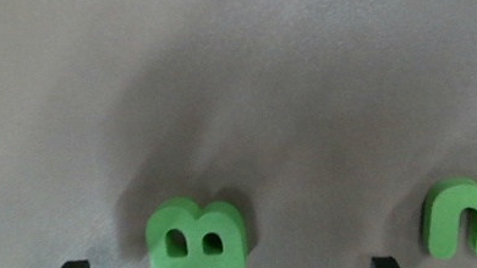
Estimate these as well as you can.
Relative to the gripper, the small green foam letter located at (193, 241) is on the left.
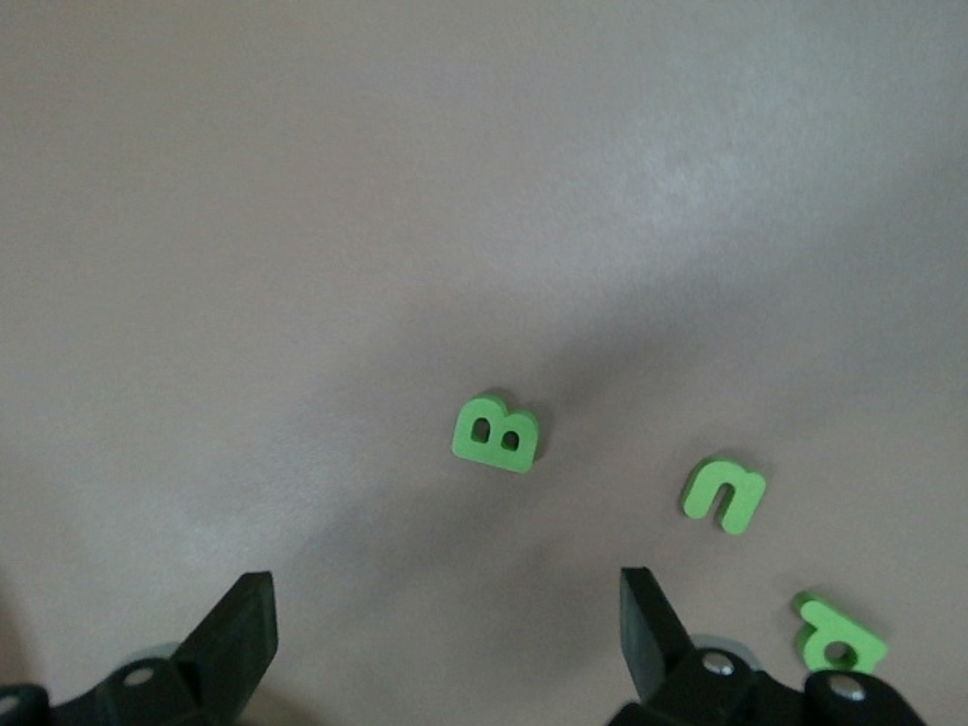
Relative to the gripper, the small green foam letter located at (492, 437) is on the right.
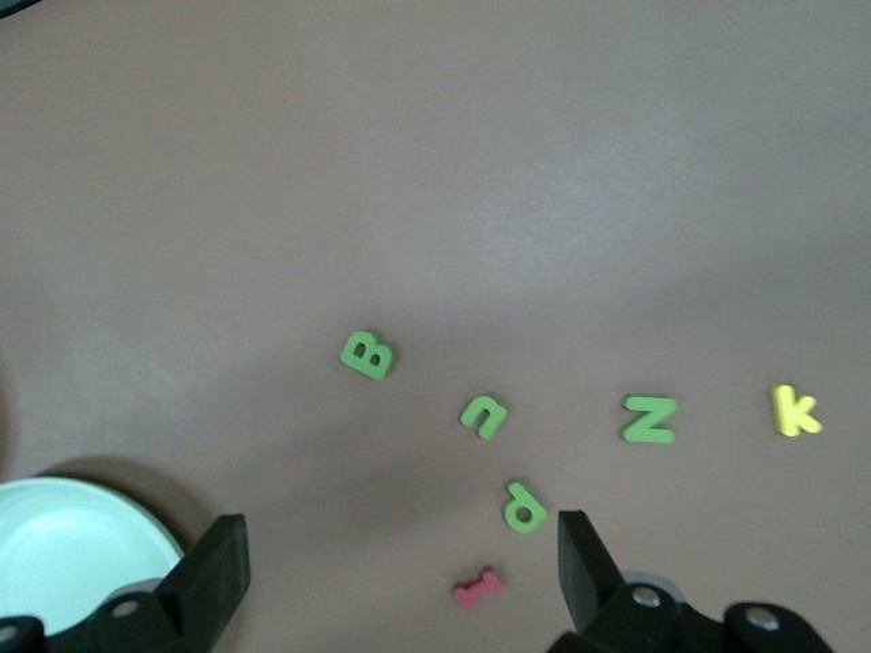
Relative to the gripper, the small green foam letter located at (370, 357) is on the left.
